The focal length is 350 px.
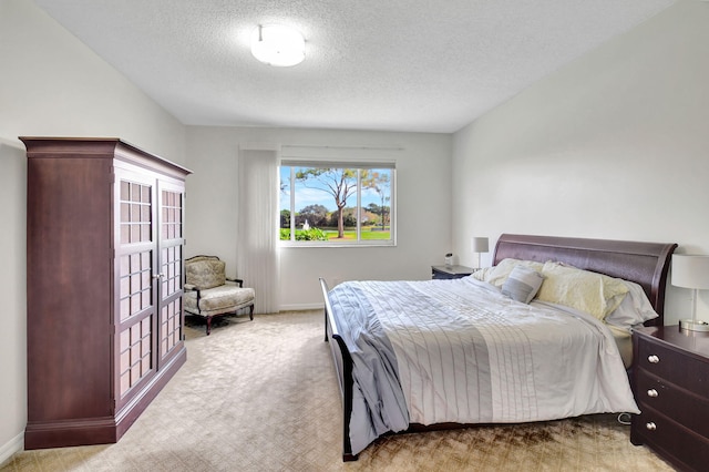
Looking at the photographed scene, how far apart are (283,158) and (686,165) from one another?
4.39 m

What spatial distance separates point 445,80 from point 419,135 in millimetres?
2069

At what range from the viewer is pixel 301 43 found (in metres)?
2.63

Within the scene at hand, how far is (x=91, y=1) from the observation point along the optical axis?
223 centimetres

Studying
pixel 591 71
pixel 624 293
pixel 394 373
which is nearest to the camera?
pixel 394 373

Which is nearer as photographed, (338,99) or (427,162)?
(338,99)

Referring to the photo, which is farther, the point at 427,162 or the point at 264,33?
the point at 427,162

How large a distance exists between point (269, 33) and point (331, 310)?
212 cm

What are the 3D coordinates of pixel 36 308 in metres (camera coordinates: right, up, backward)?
(-1.93, -0.44, -2.12)

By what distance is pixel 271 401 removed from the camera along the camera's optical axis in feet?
8.65

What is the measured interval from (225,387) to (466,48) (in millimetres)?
3376

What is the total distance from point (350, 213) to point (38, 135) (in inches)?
150

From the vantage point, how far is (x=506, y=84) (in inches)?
141

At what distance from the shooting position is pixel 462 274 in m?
4.55

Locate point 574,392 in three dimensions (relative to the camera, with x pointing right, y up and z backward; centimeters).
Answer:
(133, -95, -212)

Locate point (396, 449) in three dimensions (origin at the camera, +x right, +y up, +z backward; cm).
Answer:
(24, -125, -205)

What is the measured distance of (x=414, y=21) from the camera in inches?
95.9

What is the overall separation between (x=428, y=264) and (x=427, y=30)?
3.68m

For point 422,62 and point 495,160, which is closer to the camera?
point 422,62

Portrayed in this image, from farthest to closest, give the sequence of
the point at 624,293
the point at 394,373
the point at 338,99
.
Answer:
1. the point at 338,99
2. the point at 624,293
3. the point at 394,373

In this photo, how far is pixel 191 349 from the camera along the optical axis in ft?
12.2

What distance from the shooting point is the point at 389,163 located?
17.8 feet

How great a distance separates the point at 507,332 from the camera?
215 centimetres
